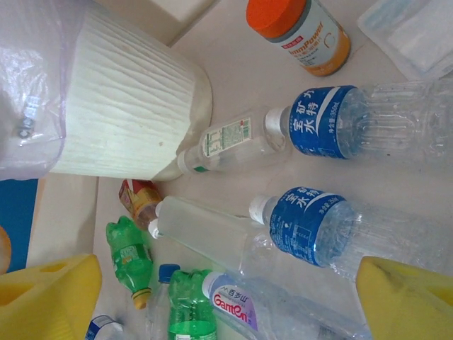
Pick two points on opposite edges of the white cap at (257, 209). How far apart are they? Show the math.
Real size ≈ 2.8 cm
Edges: (254, 220), (262, 194)
Size in the image = √((262 − 254)² + (220 − 194)²) = 27 px
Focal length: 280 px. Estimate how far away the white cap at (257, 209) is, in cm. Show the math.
Distance = focal length × real size ÷ size in the image = 280 × 2.8 ÷ 27 = 29.0 cm
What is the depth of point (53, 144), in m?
0.305
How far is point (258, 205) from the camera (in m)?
0.284
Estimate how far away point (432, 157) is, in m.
0.185
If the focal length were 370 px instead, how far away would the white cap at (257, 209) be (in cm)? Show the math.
Distance = focal length × real size ÷ size in the image = 370 × 2.8 ÷ 27 = 38.4 cm
